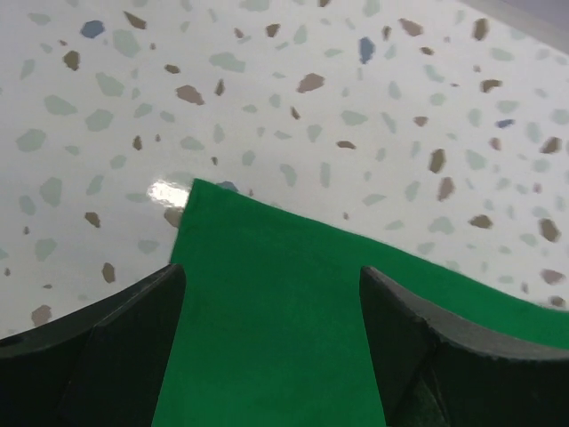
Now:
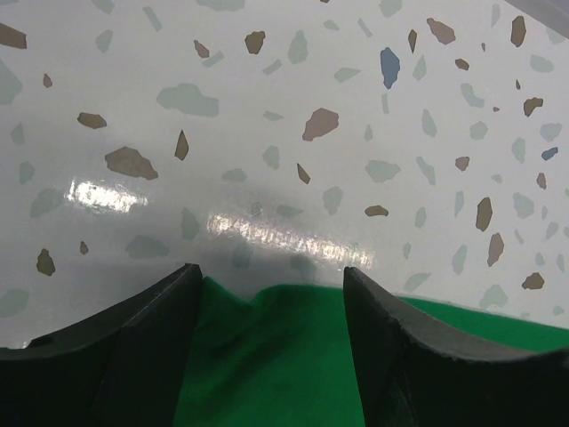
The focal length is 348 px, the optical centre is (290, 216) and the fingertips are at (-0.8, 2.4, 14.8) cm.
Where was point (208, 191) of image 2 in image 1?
[232, 116]
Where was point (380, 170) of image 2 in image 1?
[351, 117]
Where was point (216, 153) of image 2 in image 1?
[240, 94]
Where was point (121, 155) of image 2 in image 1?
[184, 89]
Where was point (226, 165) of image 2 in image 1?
[245, 101]
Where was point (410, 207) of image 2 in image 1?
[373, 146]
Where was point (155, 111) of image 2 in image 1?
[207, 67]
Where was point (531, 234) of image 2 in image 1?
[481, 183]
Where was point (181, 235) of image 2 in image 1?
[213, 138]
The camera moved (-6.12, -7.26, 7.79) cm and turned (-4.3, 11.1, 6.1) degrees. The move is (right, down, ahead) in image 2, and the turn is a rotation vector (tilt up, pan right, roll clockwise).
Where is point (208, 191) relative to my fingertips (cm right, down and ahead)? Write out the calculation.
Match in image 1: (232, 116)
Lens distortion: small
With the camera's turn undone = (232, 116) rotated by (4.3, -11.1, -6.1) degrees = (144, 91)
Shift in y = 91 - 191 = -100 px
Pixels from centre = 91 - 216 = -125 px
Depth = (focal length * move down - pixels from centre * move ahead) / shift = (348 * (-7.26) - (-125) * 7.79) / (-100) = (-2526.48 - (-973.75)) / (-100) = -1552.73 / (-100) = 15.5 cm
Right of the camera = (x - centre x) * depth / focal length = (208 - 290) * 15.5 / 348 = -3.7 cm
Down from the camera = (y - centre y) * depth / focal length = (191 - 216) * 15.5 / 348 = -1.1 cm
From the fingertips = (right, down, depth) - fingertips = (-3.7, -1.1, 15.5) - (-0.8, 2.4, 14.8) = (-2.9, -3.5, 0.7) cm
Between the fingers? no
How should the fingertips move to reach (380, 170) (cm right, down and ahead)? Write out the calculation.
Match in image 1: (351, 117)
Lens distortion: small
With the camera's turn undone = (351, 117) rotated by (4.3, -11.1, -6.1) degrees = (271, 87)
Shift in x = 271 - 380 = -109 px
Pixels from centre = 271 - 290 = -19 px
Depth = (focal length * move right - pixels from centre * move ahead) / shift = (348 * (-6.12) - (-19) * 7.79) / (-109) = (-2129.76 - (-148.01)) / (-109) = -1981.75 / (-109) = 18.2 cm
Right of the camera = (x - centre x) * depth / focal length = (380 - 290) * 18.2 / 348 = 4.7 cm
Down from the camera = (y - centre y) * depth / focal length = (170 - 216) * 18.2 / 348 = -2.4 cm
From the fingertips = (right, down, depth) - fingertips = (4.7, -2.4, 18.2) - (-0.8, 2.4, 14.8) = (5.5, -4.8, 3.4) cm
Between the fingers? no
